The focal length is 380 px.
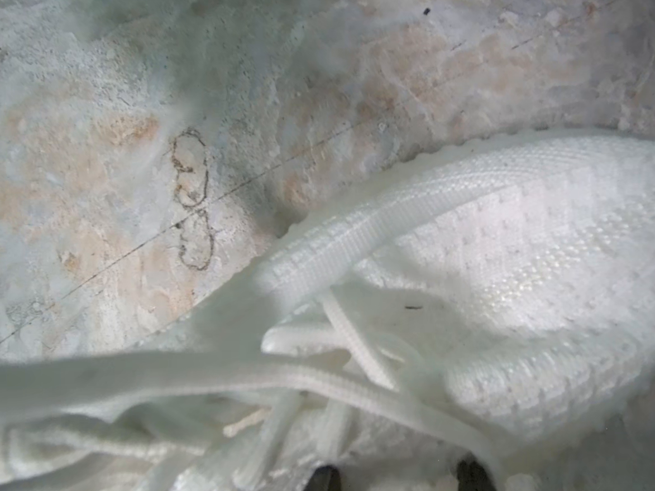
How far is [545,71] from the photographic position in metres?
0.128

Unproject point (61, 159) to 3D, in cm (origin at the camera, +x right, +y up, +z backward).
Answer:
(-12.1, 3.6, -20.4)

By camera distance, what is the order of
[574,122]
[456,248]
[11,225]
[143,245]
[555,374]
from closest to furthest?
[555,374] → [456,248] → [574,122] → [143,245] → [11,225]

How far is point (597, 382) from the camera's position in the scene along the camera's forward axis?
7.6cm

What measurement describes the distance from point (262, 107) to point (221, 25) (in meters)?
0.047

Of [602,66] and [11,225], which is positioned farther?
[11,225]

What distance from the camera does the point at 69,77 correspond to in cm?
21.5

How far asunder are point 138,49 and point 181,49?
25mm

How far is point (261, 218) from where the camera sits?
158 mm

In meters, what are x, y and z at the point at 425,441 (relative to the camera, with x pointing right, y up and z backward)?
(0.023, -0.042, -0.081)

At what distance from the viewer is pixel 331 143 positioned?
153mm

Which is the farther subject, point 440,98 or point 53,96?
point 53,96

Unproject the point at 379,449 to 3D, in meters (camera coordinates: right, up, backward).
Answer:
(0.012, -0.043, -0.081)

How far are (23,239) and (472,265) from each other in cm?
20.5

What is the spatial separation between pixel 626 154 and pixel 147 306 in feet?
0.577

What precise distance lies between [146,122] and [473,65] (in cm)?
14.5

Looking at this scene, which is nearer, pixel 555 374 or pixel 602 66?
pixel 555 374

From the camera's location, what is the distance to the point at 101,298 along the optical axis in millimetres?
178

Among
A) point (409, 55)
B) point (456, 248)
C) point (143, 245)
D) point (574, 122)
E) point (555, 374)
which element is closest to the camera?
point (555, 374)

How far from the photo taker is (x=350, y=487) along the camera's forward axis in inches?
3.29

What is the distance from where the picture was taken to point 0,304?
7.72 inches

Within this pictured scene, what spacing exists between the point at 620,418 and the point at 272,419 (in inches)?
3.93

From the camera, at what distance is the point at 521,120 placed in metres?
0.127
